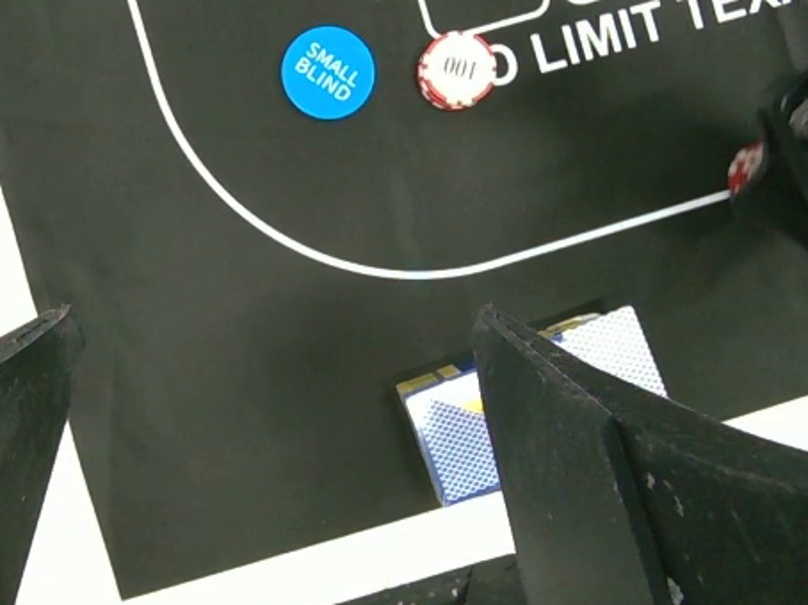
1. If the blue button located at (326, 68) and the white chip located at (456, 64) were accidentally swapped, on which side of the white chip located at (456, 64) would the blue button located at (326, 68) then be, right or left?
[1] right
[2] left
[1] right
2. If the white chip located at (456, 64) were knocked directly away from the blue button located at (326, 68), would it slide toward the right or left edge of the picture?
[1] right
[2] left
[1] right
